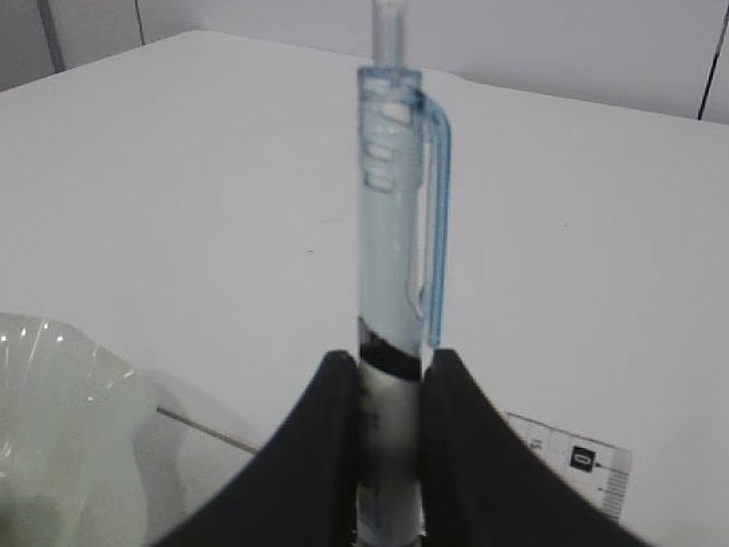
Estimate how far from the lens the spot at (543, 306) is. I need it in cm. around 41.6 centimetres
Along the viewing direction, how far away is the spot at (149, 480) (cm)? around 31.6 centimetres
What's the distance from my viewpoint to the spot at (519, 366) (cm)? around 37.1 centimetres
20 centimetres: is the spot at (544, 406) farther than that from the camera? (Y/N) Y
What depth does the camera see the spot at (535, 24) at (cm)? around 72.5 centimetres
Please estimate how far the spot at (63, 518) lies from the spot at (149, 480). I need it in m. around 0.038 metres
